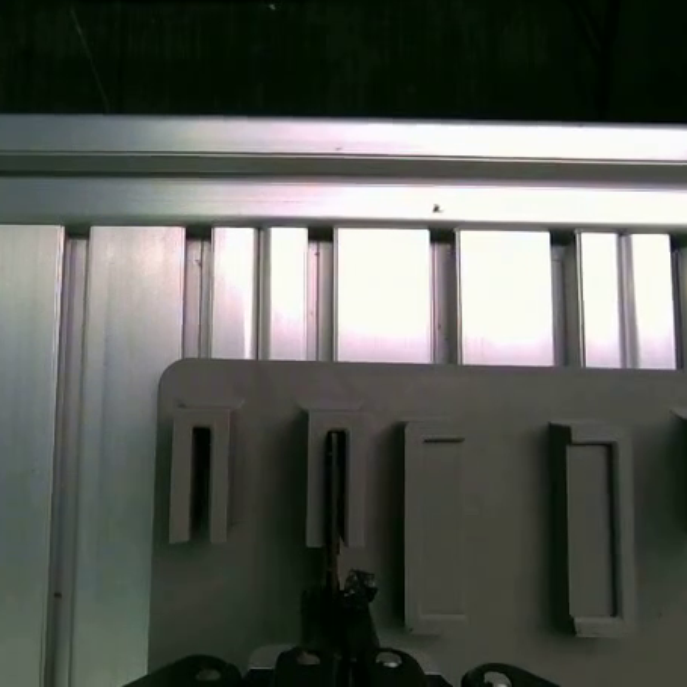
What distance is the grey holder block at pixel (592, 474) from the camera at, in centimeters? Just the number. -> 17.1
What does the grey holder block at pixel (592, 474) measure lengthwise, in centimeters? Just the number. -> 6.0
